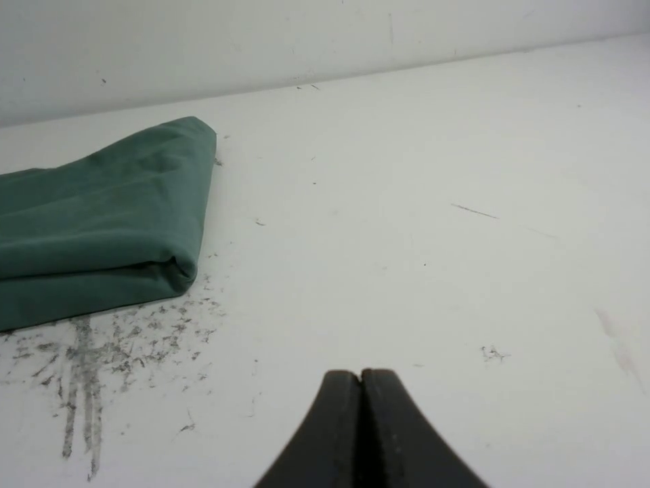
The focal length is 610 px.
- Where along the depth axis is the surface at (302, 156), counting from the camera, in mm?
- It's about 575 millimeters away.
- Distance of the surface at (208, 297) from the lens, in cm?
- 40.7 centimeters or so.
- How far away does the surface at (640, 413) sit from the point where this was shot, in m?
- The depth is 0.291 meters.
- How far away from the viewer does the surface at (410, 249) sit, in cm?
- 42.7 centimeters, roughly.
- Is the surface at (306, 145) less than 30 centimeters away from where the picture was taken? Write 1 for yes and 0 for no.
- 0
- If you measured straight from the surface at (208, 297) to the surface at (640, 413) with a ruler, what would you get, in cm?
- Looks like 25.9 centimeters.
